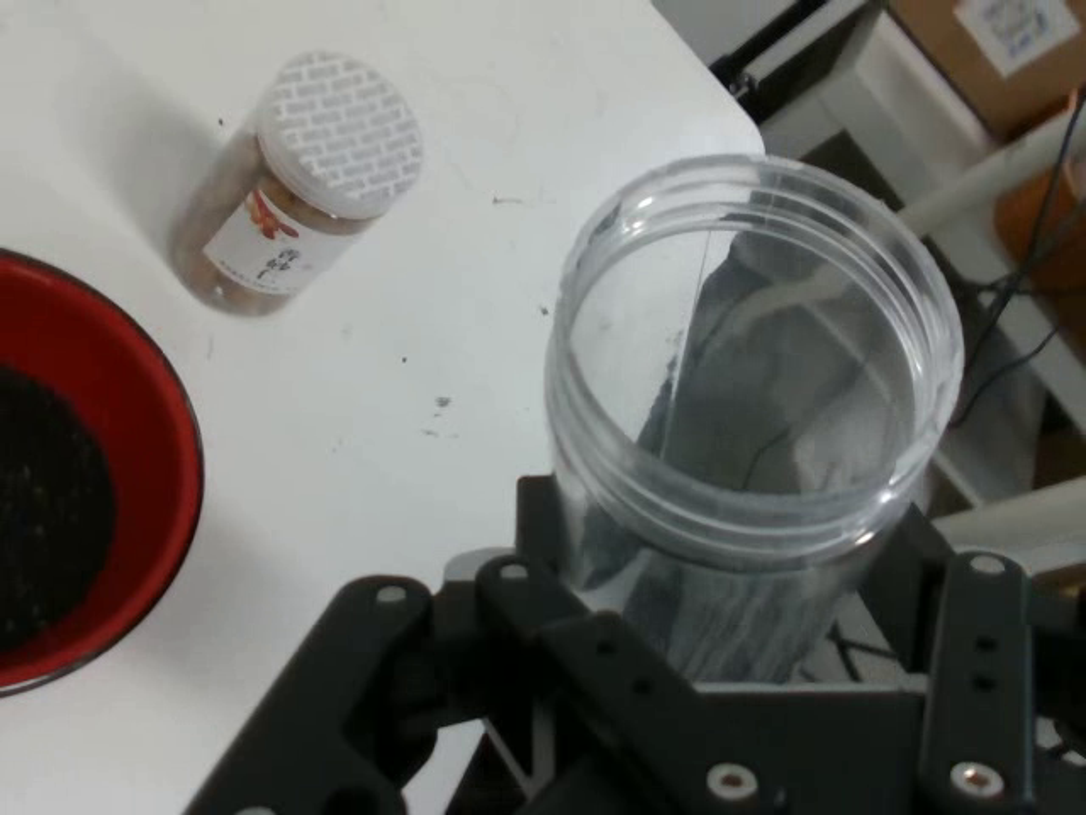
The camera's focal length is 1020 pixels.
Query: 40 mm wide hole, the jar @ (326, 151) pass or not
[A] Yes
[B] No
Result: [B]
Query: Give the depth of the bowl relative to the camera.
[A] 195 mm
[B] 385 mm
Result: [B]
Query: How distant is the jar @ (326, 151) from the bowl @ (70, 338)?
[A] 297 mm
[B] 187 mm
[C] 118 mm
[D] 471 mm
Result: [C]
